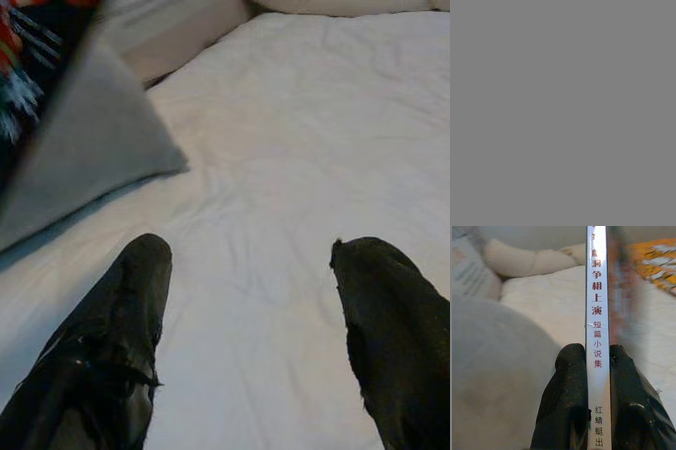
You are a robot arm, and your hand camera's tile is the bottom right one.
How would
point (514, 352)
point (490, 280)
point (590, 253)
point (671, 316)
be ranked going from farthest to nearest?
point (490, 280)
point (671, 316)
point (514, 352)
point (590, 253)

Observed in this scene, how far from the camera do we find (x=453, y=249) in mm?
621

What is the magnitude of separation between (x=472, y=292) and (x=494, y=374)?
1.493ft

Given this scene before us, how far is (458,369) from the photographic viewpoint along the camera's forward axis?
0.217 meters

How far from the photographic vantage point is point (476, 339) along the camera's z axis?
263 mm

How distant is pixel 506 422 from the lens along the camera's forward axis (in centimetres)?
20.4

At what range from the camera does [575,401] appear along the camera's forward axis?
0.061 m

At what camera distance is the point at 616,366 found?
0.075 m

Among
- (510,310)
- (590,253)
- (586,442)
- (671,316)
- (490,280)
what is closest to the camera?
(586,442)

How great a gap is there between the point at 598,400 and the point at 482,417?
166 millimetres

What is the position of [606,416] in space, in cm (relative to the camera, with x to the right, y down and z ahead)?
(1.6, 3.1, 7.3)

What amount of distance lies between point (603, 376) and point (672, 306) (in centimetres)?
63.6

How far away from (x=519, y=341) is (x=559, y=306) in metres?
0.436

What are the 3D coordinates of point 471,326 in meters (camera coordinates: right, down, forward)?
(-0.131, -0.016, 0.282)

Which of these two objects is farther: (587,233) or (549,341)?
(549,341)

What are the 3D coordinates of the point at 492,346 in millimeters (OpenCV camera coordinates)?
(-97, 12, 268)

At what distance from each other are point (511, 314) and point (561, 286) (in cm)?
55.7

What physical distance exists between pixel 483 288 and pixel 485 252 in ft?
1.316

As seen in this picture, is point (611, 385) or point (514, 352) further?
point (514, 352)

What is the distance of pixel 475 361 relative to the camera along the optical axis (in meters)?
0.237

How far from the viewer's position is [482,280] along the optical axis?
2.345ft

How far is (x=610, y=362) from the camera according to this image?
79 millimetres
